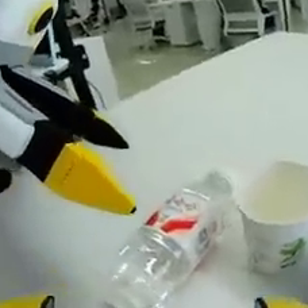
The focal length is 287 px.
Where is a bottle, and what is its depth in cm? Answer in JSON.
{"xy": [172, 244], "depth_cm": 22.4}
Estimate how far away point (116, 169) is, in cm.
42.3
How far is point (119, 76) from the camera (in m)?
3.385
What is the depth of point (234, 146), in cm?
39.5
